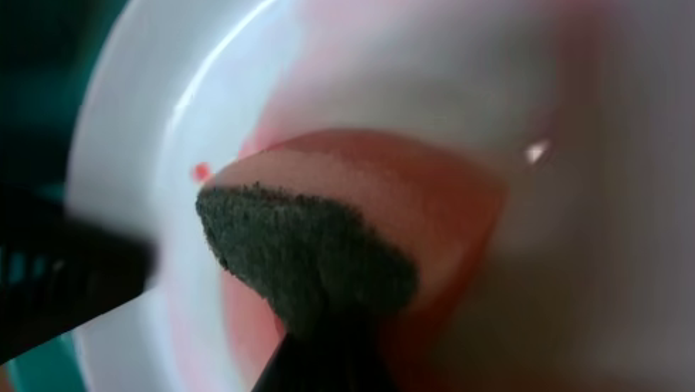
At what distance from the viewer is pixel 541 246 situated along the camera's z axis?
9.0cm

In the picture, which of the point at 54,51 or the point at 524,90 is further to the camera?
the point at 54,51

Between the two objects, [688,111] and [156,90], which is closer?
[688,111]

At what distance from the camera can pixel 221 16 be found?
103 millimetres

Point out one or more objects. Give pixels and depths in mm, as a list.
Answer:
- pale plate (670,277): 84 mm

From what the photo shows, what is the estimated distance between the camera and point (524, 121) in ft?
0.28

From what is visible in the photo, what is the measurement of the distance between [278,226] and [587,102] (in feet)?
0.20

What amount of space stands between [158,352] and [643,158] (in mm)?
125

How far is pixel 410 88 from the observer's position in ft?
0.31

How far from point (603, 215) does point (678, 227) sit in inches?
0.45

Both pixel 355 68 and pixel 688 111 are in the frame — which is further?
pixel 355 68

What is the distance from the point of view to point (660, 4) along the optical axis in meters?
0.07

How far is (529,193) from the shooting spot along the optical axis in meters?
0.09

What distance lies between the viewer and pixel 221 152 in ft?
0.38

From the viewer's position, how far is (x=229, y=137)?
0.371 ft

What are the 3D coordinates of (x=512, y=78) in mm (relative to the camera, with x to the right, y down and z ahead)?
(31, -22, 86)

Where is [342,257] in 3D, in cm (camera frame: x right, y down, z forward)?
(-0.1, 1.2, 8.9)

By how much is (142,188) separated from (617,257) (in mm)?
111
